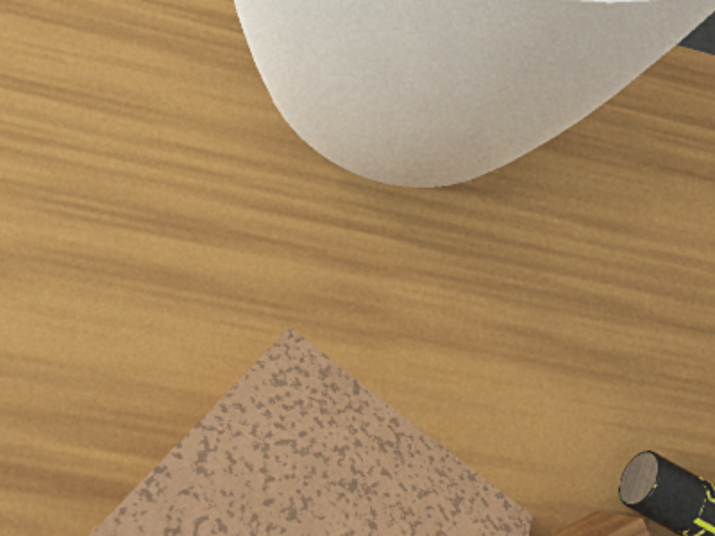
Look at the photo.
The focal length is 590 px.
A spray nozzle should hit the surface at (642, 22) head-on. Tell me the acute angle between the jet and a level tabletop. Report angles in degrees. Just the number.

1

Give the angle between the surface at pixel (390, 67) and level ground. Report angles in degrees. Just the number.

86

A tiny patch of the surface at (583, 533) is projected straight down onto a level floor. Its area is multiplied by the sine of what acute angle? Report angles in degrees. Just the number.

0

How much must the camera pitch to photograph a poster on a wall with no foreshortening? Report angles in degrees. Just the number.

70

